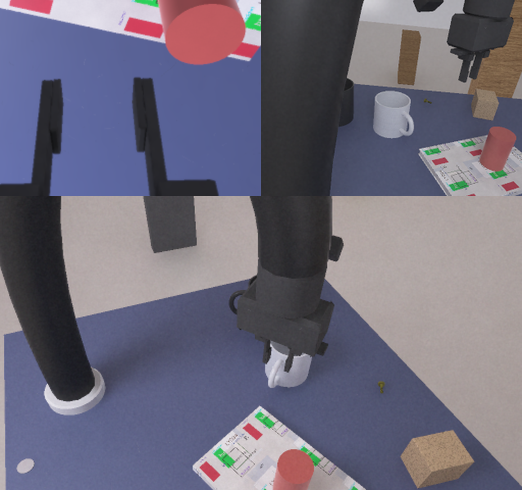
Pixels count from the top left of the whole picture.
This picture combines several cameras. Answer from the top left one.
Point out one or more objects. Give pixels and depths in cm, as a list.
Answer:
- cylinder (196,4): 24.1 cm

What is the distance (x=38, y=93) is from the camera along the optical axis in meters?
0.412

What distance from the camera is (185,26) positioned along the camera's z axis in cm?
25.0

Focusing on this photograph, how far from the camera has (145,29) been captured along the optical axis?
0.343m

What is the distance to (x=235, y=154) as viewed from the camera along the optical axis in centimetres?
50.7

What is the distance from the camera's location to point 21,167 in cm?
50.5

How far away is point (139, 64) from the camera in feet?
1.283

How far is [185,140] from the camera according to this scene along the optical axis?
48.2 centimetres
